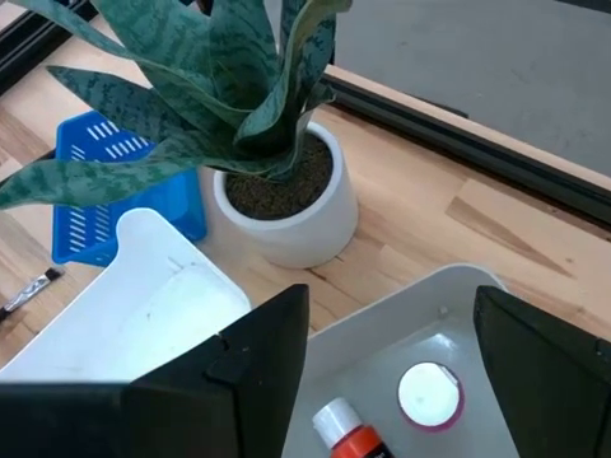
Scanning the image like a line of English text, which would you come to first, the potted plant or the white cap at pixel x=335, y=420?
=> the potted plant
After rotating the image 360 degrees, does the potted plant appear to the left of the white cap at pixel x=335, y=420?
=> yes
